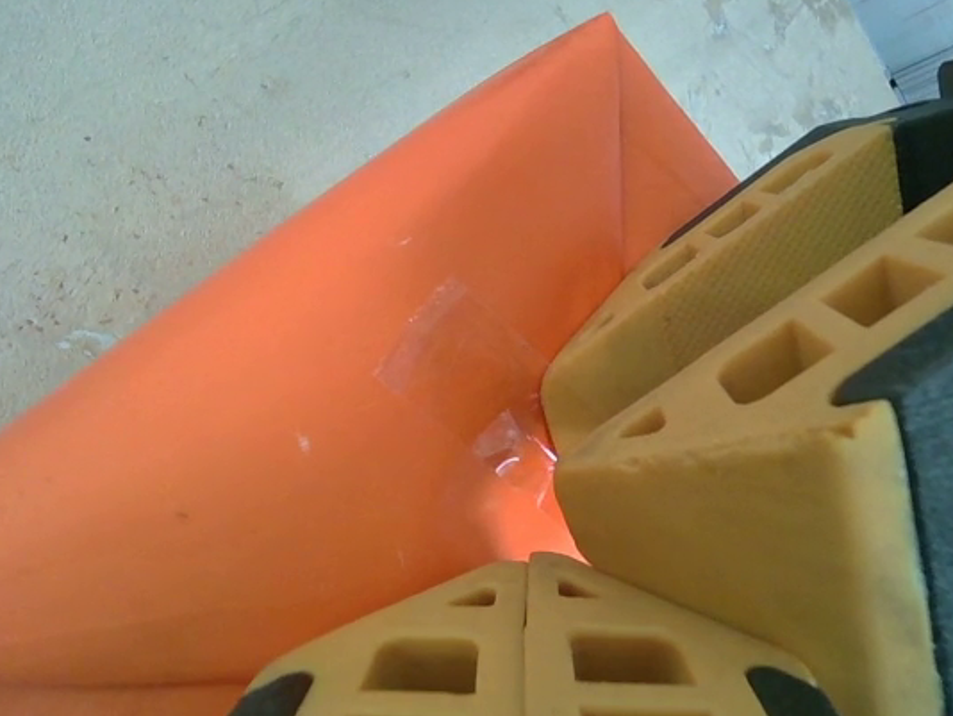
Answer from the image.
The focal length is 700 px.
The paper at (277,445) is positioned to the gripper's left.
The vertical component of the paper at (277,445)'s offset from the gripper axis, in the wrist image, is twenty-six millimetres up.
